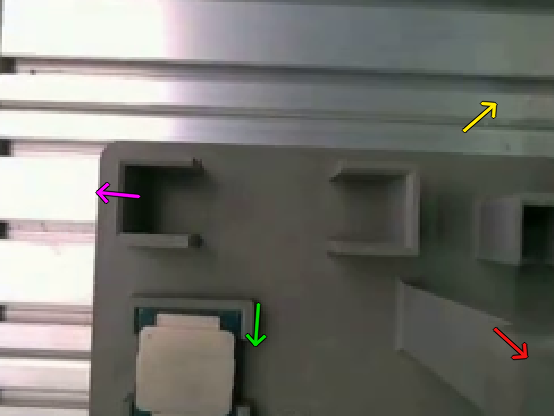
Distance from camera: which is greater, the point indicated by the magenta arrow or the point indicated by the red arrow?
the point indicated by the magenta arrow
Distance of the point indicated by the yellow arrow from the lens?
308 mm
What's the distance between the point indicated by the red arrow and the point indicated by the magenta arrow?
207 mm
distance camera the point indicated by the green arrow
292 mm
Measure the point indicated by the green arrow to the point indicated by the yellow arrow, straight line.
164 mm
